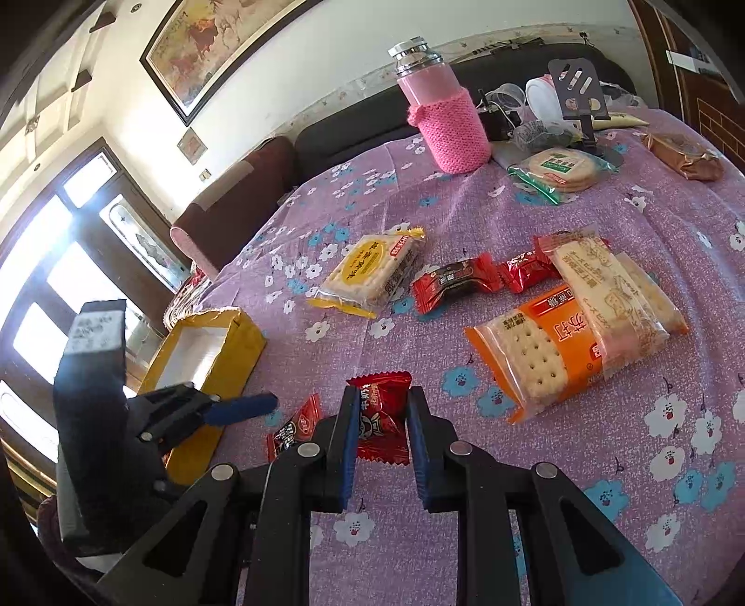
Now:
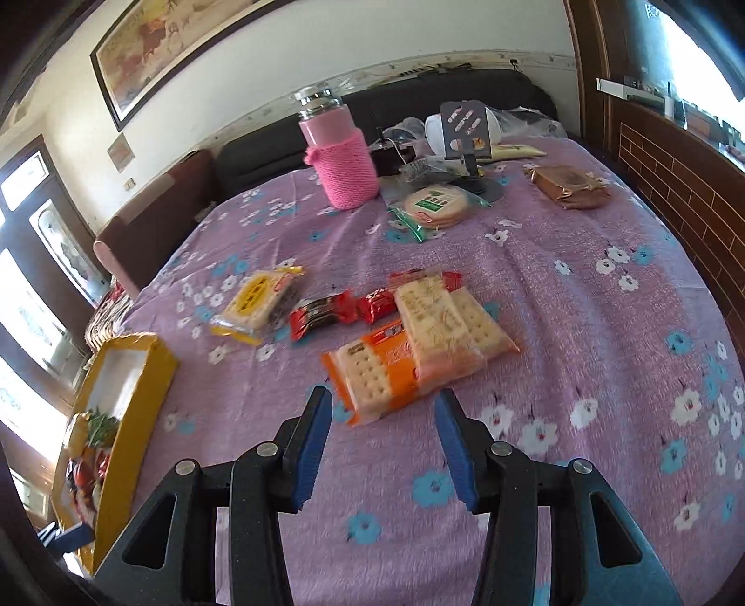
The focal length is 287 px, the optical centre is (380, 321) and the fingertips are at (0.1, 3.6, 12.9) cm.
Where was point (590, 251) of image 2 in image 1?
[721, 224]
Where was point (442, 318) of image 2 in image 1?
[616, 285]
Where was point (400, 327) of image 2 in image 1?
[565, 295]
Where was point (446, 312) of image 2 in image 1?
[619, 277]
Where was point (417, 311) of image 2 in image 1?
[587, 275]
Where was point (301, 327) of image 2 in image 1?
[431, 296]
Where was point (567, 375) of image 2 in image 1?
[729, 362]
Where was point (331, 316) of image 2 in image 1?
[470, 283]
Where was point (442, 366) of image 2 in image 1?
[628, 343]
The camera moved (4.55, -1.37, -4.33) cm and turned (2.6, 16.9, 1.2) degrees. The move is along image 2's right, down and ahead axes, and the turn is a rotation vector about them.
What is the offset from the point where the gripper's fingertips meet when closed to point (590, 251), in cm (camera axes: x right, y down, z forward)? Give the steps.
In image 1: (721, 224)
Lens distortion: too large to triangulate
Depth ≈ 21.3 cm
Right of the camera ≈ 19.9 cm
Down from the camera ≈ -6.6 cm
From the fingertips = (right, down, depth) - fingertips = (19.9, -6.6, 21.3) - (0.1, 3.6, 12.9) = (19.8, -10.2, 8.4) cm
Between the fingers? no
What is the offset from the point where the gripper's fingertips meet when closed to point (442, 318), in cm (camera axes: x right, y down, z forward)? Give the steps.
In image 1: (616, 285)
Lens distortion: too large to triangulate
Depth ≈ 18.8 cm
Right of the camera = (x - centre x) * depth / focal length = (442 - 380) * 18.8 / 287 = 4.1 cm
Down from the camera = (y - centre y) * depth / focal length = (318 - 321) * 18.8 / 287 = -0.2 cm
From the fingertips = (right, down, depth) - fingertips = (4.1, -0.2, 18.8) - (0.1, 3.6, 12.9) = (4.0, -3.8, 5.9) cm
Between the fingers? no
